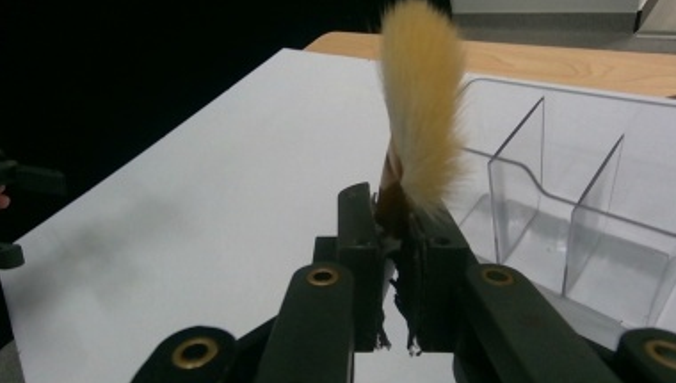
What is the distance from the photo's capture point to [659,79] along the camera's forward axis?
35.3 centimetres

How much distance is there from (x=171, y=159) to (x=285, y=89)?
0.18m

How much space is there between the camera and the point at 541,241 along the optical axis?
0.830 ft

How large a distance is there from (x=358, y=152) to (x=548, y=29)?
1.73 metres

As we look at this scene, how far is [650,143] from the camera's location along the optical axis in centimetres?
18.9

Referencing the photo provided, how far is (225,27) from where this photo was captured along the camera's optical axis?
1.09m

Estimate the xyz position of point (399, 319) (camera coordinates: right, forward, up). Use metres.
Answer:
(0.041, 0.253, -0.085)

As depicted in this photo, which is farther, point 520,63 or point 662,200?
point 520,63

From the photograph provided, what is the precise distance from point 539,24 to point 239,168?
1803 millimetres

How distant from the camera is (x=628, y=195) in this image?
0.731ft

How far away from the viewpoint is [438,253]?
7.5 cm

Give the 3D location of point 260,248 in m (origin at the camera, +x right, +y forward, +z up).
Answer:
(-0.069, 0.346, -0.051)

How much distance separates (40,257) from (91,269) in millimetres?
99

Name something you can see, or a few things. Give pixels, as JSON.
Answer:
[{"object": "tuft", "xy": [420, 120]}, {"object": "organizer", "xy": [596, 207]}]

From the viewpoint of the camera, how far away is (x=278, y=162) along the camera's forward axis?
430 mm

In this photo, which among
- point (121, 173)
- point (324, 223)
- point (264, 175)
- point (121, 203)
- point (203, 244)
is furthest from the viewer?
point (121, 173)

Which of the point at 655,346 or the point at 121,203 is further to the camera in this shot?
the point at 121,203

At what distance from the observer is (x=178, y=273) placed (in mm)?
359
